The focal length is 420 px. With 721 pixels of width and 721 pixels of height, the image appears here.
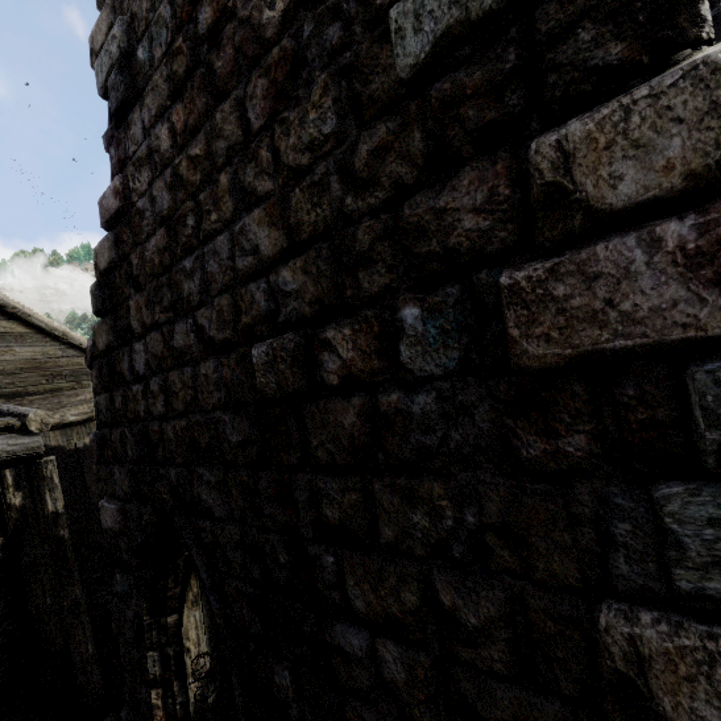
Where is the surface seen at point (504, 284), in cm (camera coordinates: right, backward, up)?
(52, -158, 27)

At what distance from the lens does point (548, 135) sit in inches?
58.5

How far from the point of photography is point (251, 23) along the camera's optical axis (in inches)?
106

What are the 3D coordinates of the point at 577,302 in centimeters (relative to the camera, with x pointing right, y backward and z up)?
(71, -143, 19)

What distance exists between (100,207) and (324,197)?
137 inches

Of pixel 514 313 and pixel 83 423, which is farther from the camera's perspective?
pixel 83 423

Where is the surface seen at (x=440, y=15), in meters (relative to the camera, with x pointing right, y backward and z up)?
(0.32, -1.77, 1.37)

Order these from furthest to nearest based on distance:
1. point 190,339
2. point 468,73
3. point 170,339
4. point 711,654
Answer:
point 170,339 > point 190,339 > point 468,73 > point 711,654

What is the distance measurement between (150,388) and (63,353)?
8.11 meters

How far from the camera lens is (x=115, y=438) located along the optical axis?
4625 millimetres

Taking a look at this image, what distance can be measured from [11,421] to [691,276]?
376 inches

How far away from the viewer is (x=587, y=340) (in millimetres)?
1410

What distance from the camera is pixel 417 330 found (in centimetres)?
192

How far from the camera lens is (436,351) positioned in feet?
6.07

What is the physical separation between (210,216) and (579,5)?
2421 millimetres

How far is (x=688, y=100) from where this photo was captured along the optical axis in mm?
1252

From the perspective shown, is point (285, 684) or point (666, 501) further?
point (285, 684)

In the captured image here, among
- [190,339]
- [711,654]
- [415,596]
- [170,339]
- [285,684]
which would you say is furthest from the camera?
[170,339]

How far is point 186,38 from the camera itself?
324 centimetres

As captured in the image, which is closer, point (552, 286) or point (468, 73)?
point (552, 286)

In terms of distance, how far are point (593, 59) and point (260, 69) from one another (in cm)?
197

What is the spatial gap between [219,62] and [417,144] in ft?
6.32

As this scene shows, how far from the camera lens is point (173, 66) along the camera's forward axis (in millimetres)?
3394
